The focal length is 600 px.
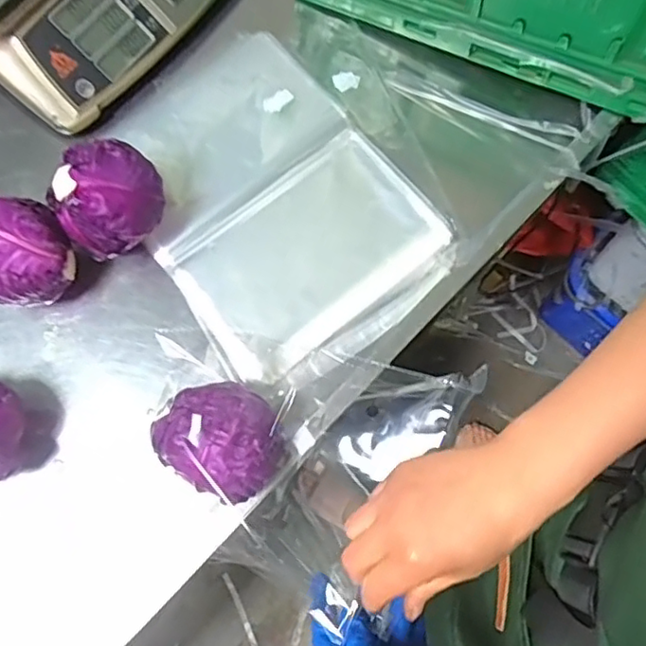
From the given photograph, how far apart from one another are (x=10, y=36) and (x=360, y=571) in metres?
0.622

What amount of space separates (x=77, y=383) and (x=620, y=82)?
64.3cm

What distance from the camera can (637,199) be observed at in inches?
33.43

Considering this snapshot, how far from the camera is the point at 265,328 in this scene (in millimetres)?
631

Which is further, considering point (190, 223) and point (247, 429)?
point (190, 223)

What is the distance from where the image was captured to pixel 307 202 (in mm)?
662

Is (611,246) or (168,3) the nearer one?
(168,3)

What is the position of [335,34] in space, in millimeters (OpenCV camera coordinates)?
(16, -364, 757)

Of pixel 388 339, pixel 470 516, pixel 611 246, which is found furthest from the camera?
pixel 611 246

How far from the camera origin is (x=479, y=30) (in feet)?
2.094

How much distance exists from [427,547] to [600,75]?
522 millimetres

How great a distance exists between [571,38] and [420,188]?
205mm

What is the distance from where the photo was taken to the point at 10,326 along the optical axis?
635 millimetres

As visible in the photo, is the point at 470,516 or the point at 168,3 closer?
the point at 470,516

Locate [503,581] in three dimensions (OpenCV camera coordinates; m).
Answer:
(0.140, 0.200, 0.463)

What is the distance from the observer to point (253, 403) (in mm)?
534

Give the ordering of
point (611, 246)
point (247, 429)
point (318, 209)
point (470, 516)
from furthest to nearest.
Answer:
point (611, 246) > point (318, 209) > point (247, 429) > point (470, 516)

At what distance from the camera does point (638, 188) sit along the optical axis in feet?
2.721

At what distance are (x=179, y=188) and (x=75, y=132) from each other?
5.22 inches

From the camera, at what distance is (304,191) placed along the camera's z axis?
66.2 cm

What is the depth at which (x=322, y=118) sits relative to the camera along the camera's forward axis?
672 mm

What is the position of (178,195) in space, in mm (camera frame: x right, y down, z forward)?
(-157, -139, 652)

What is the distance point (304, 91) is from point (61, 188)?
28.7 centimetres
